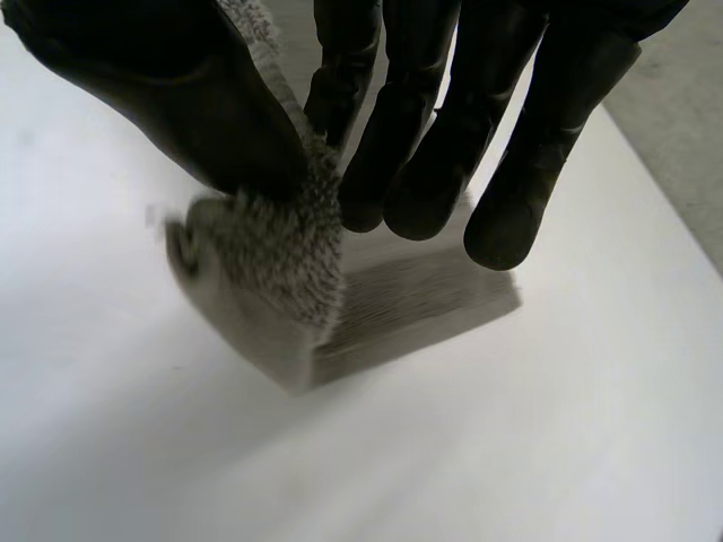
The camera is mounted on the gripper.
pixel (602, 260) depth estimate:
50.3cm
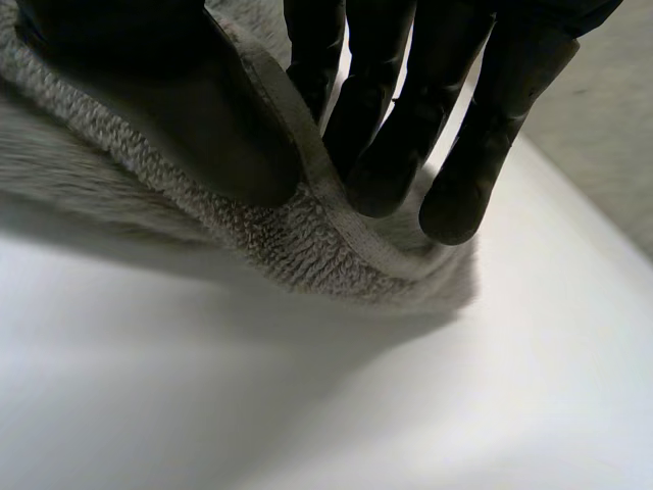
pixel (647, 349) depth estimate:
35.9cm
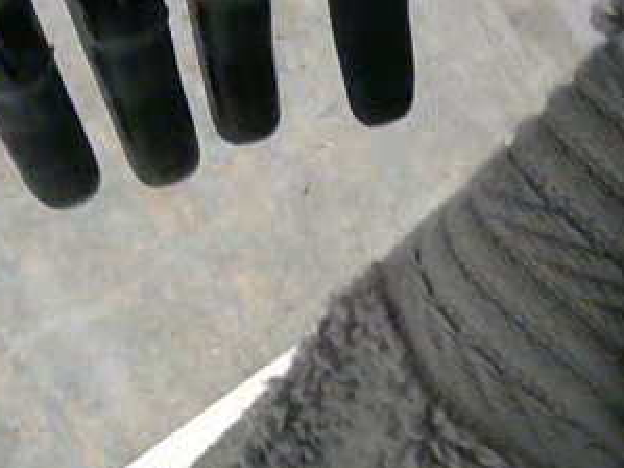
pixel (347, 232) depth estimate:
68.9cm
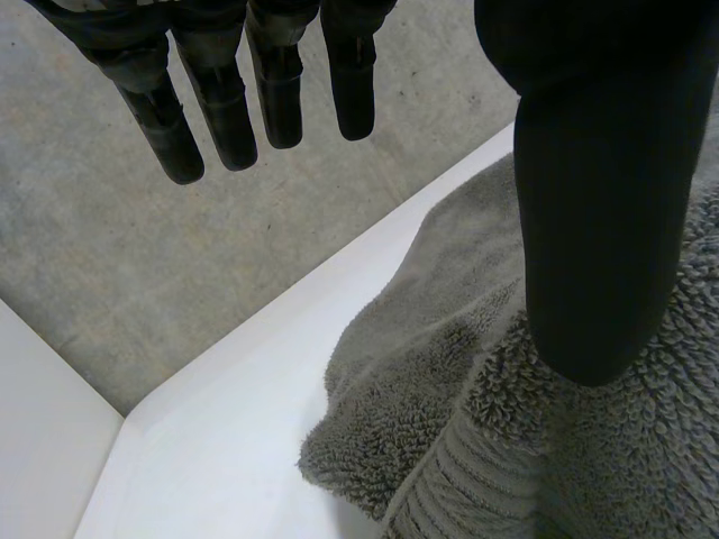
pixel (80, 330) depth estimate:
64.8cm
